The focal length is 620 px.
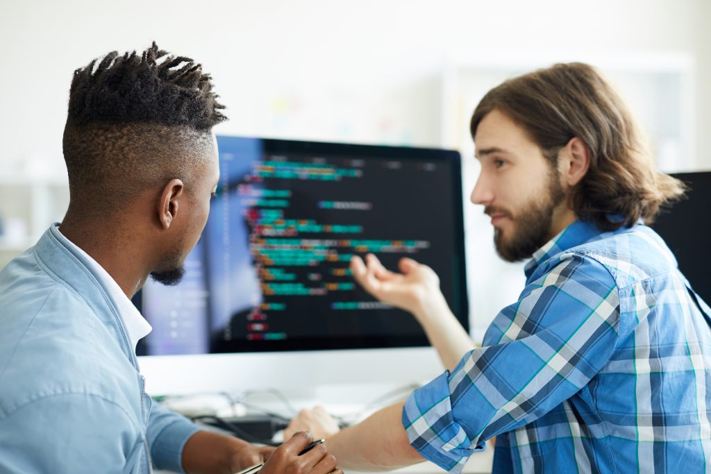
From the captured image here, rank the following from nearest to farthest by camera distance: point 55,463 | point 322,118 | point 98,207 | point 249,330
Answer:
point 55,463, point 98,207, point 249,330, point 322,118

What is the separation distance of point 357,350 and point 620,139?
0.64 m

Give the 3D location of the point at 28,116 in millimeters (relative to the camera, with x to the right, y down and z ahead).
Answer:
(-1699, -628, 3230)

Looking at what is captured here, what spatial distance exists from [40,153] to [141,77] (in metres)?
2.85

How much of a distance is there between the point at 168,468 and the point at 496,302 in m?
2.69

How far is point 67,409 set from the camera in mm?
536

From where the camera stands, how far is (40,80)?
324 centimetres

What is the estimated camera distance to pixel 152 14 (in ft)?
10.9

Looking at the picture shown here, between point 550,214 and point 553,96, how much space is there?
205 mm

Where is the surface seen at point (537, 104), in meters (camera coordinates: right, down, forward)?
(0.32, -0.23, 1.09)

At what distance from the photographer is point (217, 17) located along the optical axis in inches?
133

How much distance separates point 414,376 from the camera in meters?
1.30

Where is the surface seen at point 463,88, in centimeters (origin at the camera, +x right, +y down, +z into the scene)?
(60, -83, 347)

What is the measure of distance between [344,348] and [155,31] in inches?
105

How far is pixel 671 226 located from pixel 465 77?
239cm

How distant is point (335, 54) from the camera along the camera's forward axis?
352 cm

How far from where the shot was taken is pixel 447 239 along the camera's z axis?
4.48 feet

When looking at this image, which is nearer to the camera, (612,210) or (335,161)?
(612,210)

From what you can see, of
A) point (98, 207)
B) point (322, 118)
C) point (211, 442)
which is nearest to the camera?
point (98, 207)

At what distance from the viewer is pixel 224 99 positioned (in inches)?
134

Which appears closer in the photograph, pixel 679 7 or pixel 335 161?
pixel 335 161

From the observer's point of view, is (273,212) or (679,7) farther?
(679,7)

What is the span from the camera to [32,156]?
10.3ft
